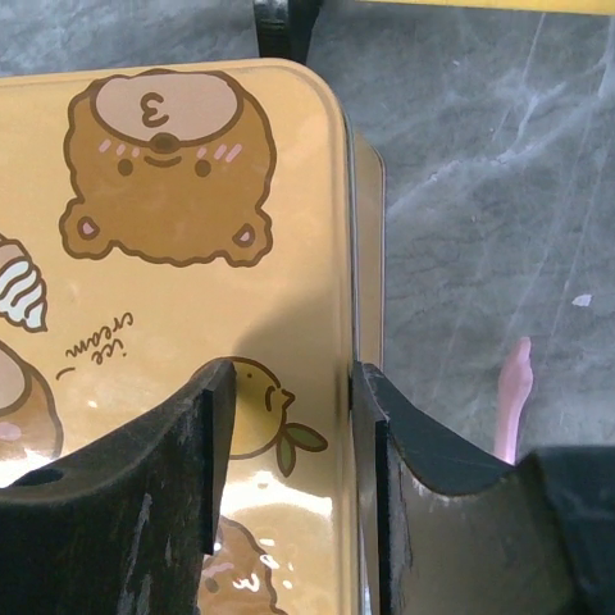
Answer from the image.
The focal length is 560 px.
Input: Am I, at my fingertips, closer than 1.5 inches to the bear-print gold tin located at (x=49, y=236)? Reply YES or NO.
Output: NO
